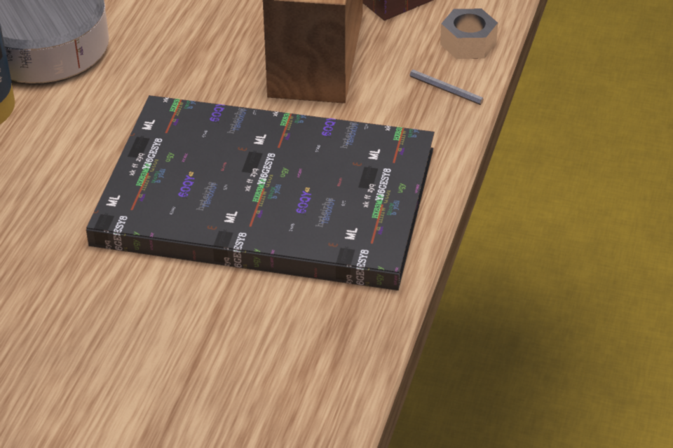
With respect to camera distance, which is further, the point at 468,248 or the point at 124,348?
the point at 468,248

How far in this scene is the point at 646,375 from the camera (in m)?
1.869

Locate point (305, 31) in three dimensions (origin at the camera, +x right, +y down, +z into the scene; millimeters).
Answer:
(-19, -116, 925)

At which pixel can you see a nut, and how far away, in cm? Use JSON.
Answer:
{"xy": [468, 33], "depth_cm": 98.4}

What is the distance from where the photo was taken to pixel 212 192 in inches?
34.62

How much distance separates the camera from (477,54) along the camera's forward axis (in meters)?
0.991

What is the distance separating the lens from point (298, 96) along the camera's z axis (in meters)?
0.960

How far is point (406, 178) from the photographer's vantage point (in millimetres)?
888

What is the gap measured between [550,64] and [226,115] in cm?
145.8

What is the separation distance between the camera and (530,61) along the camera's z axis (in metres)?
2.328

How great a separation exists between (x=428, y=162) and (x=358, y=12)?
135 mm

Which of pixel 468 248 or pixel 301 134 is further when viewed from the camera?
pixel 468 248

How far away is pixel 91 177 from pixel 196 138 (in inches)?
2.62

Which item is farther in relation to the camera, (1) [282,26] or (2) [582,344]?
(2) [582,344]

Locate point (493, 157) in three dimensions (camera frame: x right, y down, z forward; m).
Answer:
(0.222, -0.095, 2.167)

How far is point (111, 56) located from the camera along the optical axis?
3.271ft

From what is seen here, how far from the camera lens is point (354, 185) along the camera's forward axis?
0.883m

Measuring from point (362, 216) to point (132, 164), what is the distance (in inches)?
5.59

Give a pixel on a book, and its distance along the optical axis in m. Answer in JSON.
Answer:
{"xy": [266, 192], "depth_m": 0.880}
